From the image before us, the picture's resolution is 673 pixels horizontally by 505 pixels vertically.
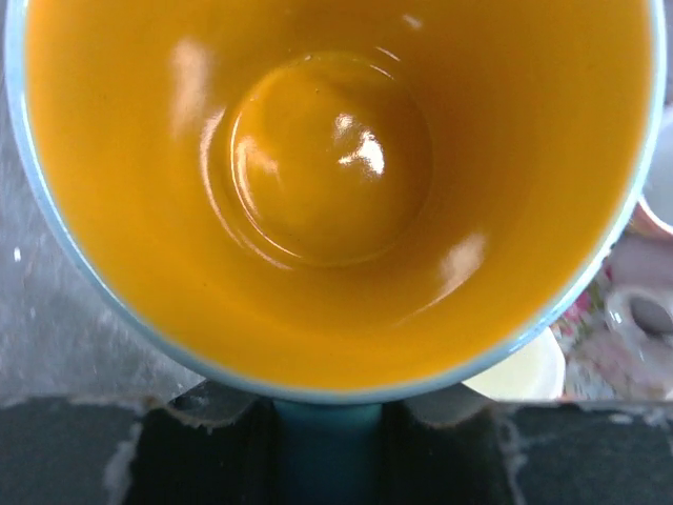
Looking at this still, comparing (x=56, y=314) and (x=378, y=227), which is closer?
(x=378, y=227)

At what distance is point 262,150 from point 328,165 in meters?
0.02

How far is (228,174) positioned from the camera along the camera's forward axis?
5.43 inches

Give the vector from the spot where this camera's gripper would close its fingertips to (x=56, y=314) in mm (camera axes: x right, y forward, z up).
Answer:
(-257, 267, -38)

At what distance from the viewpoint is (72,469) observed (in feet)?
0.10

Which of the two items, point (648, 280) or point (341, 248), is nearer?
point (341, 248)

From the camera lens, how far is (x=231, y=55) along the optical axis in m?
0.12

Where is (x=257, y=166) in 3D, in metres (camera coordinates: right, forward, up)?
(-0.025, 0.143, 0.027)

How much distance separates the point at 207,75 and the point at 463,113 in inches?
2.68

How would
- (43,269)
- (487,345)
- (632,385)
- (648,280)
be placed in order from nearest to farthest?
(487,345) → (632,385) → (648,280) → (43,269)

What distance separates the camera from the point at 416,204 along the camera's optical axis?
14.3 cm

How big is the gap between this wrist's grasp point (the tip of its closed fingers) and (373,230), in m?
0.03

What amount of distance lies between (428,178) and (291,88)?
0.05 metres

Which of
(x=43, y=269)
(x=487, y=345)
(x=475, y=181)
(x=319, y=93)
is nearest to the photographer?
(x=487, y=345)

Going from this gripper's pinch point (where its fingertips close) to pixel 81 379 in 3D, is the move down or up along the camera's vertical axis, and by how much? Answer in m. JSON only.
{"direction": "down", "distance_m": 0.098}

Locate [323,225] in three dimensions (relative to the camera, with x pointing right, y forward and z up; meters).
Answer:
(-0.004, 0.144, 0.008)

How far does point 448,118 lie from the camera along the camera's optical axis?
128 millimetres

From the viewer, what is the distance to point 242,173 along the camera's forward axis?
0.14 metres

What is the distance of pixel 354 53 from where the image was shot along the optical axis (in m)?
0.14

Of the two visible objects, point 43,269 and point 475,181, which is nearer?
point 475,181

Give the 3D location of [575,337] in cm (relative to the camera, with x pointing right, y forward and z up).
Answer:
(19.6, 37.0, -6.9)

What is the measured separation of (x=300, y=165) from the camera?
0.472ft

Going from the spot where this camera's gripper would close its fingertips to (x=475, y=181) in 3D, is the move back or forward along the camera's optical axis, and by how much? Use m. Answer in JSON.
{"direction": "back", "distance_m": 0.036}

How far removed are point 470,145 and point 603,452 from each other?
97 millimetres

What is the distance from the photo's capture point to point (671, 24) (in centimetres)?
36.3

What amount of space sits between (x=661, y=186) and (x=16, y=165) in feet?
1.78

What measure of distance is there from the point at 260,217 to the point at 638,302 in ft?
1.01
